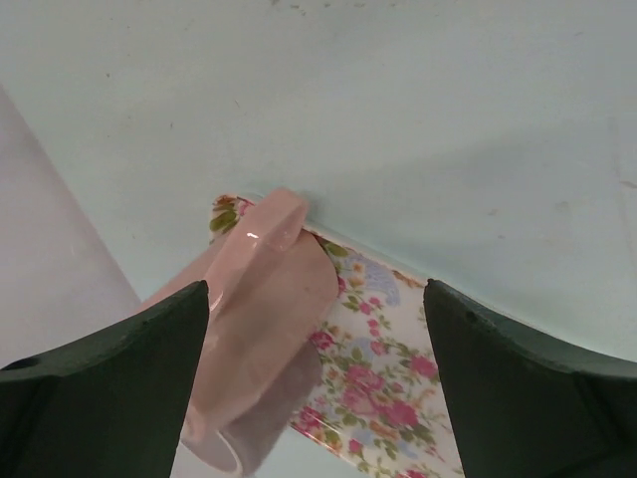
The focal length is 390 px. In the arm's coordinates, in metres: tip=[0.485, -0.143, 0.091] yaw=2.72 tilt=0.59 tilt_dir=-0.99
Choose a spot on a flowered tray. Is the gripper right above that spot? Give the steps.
Flowered tray: at (376, 410)
Going straight down, the gripper lands at: (386, 209)
Error right in the image ≈ 0.008 m (measured in the arm's xy plane; from this camera angle, the point appears left of the landing spot)
Error up in the image ≈ -0.169 m
Image right, in the arm's axes = (cos(yaw), sin(yaw)) = (cos(2.72), sin(2.72)) = (-0.912, 0.409)
Image up, in the arm's axes = (-sin(yaw), cos(yaw)) = (-0.409, -0.912)
Move = error right * image right + error up * image up = 0.008 * (-0.912, 0.409) + (-0.169) * (-0.409, -0.912) = (0.062, 0.157) m
Target = tip + move = (0.485, -0.143) + (0.062, 0.157) = (0.547, 0.014) m
Length of the move = sqrt(0.062^2 + 0.157^2) = 0.169 m
Lined up (within 0.02 m)? 0.169 >= 0.02, so no
